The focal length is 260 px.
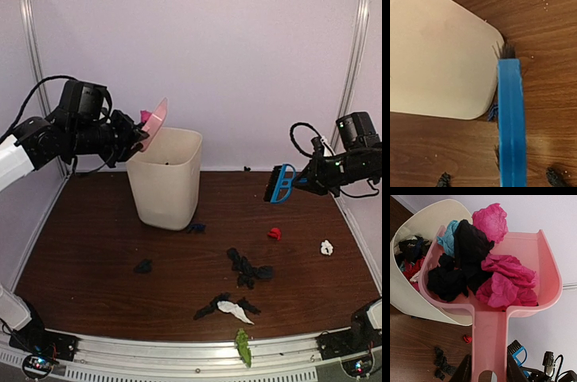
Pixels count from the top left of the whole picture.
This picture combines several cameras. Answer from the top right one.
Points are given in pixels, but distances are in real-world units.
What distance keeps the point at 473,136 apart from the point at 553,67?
19.9 cm

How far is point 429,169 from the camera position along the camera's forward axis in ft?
1.86

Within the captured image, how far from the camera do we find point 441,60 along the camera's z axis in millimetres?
366

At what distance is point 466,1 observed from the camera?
0.60 m

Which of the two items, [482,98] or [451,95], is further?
[482,98]

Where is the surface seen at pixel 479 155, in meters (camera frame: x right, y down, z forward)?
(-0.008, 0.113, 0.473)

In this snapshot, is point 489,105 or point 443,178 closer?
point 489,105

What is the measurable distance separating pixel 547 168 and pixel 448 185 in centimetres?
23.2

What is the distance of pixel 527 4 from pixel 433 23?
203mm

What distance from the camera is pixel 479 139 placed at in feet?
1.58

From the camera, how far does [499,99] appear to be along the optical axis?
0.271 feet

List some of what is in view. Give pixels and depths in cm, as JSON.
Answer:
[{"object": "blue hand brush", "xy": [510, 162], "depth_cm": 7.3}]

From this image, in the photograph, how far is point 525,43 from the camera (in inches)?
17.80

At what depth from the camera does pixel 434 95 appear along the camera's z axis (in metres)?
0.38

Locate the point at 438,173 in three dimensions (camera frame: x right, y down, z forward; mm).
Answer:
(-99, 170, 543)

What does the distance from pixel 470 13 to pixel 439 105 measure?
0.16m

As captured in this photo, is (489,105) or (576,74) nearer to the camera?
(576,74)

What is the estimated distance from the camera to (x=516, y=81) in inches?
3.40
